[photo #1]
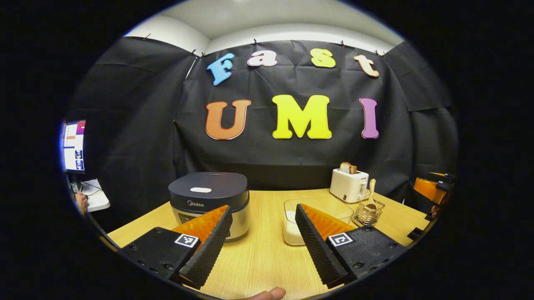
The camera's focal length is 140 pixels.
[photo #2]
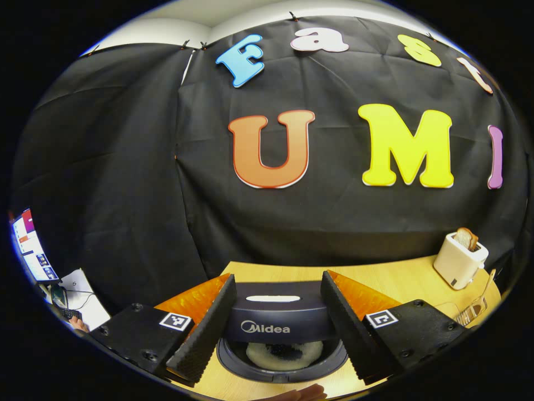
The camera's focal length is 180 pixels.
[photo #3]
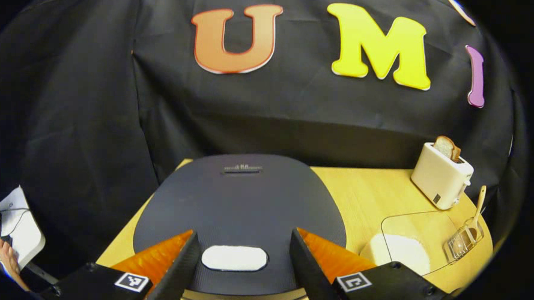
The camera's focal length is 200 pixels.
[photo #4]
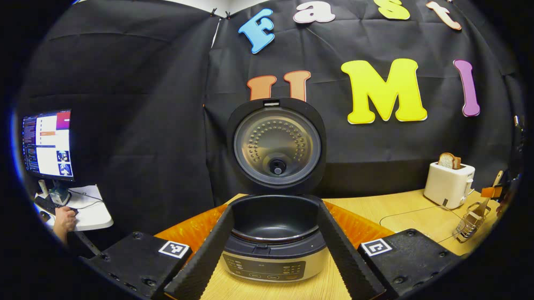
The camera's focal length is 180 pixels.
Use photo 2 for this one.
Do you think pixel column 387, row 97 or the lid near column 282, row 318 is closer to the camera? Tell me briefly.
Should be the lid near column 282, row 318.

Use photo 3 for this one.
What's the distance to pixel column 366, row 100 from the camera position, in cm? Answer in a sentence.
I'd say 48.0 centimeters.

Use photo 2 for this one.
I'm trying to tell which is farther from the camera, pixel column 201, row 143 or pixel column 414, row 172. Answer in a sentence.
Pixel column 201, row 143 is farther.

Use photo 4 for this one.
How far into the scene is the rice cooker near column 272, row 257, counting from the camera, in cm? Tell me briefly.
Estimated at 18.3 centimeters.

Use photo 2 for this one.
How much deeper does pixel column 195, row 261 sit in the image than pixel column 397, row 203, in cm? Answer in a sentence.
Depth difference is 32.3 centimeters.

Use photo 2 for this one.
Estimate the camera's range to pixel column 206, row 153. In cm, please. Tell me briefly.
Maybe 62.6 centimeters.

